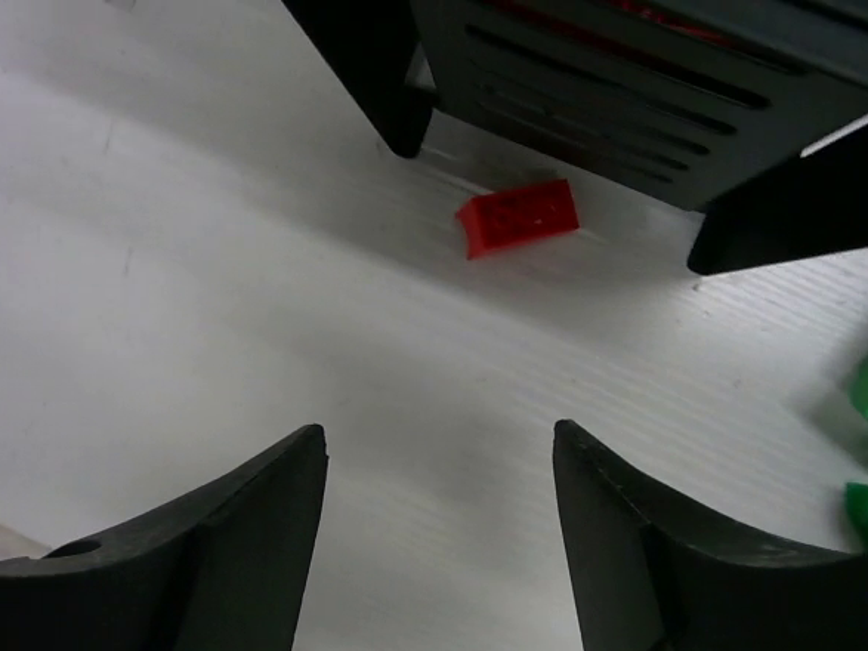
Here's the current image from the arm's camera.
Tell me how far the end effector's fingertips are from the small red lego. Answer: About 7.0 centimeters.
